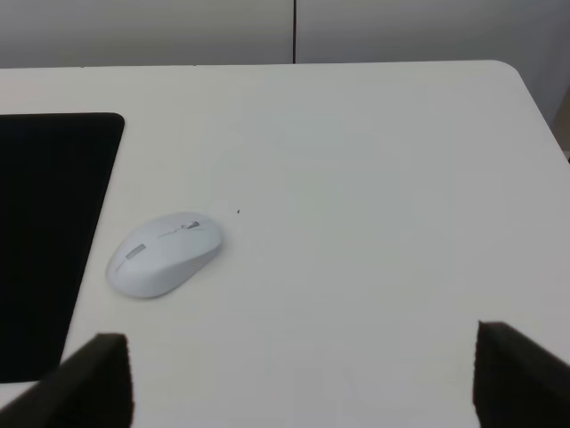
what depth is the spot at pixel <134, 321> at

Approx. 42 cm.

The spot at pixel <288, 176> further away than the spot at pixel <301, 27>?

Nope.

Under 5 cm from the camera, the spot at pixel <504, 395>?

Nope.

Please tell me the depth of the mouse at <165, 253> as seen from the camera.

Approx. 45 cm.

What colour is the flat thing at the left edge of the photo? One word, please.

Black

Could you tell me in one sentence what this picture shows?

A white computer mouse lies on a white tabletop beside a flat black rectangular item at the left edge, with two blurry dark gripper fingertips in the bottom corners.

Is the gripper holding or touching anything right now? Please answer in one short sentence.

No, the gripper doesn't appear to be holding or touching anything.

